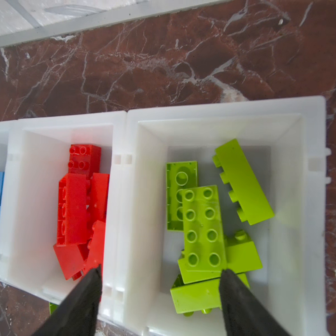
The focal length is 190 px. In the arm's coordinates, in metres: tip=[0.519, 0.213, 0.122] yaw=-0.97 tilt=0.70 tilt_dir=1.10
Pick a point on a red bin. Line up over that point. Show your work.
Red bin: at (70, 122)
Spot straight below the gripper: (184, 246)
Gap right in the picture ≈ -0.086 m
Gap up in the picture ≈ 0.095 m
Picture right, in the arm's axes = (cos(yaw), sin(yaw)) = (cos(-0.97), sin(-0.97)) = (0.565, -0.825)
Picture up, in the arm's axes = (-sin(yaw), cos(yaw)) = (0.825, 0.565)
Move = gap right · picture right + gap up · picture up = -0.086 · (0.565, -0.825) + 0.095 · (0.825, 0.565) = (0.030, 0.125) m
Target = tip + move = (0.519, 0.213) + (0.030, 0.125) = (0.549, 0.338) m
Distance to move = √(0.030² + 0.125²) = 0.129 m
Lined up to begin with (within 0.02 m)? 0.129 ≥ 0.02, so no
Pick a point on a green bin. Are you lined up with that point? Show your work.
Green bin: at (221, 112)
Spot straight below the gripper: (184, 246)
Gap right in the picture ≈ 0.034 m
Gap up in the picture ≈ 0.086 m
Picture right, in the arm's axes = (cos(yaw), sin(yaw)) = (cos(-0.97), sin(-0.97)) = (0.565, -0.825)
Picture up, in the arm's axes = (-sin(yaw), cos(yaw)) = (0.825, 0.565)
Move = gap right · picture right + gap up · picture up = 0.034 · (0.565, -0.825) + 0.086 · (0.825, 0.565) = (0.090, 0.021) m
Target = tip + move = (0.519, 0.213) + (0.090, 0.021) = (0.609, 0.234) m
Distance to move = √(0.090² + 0.021²) = 0.092 m
Lined up (within 0.02 m)? 0.092 ≥ 0.02, so no
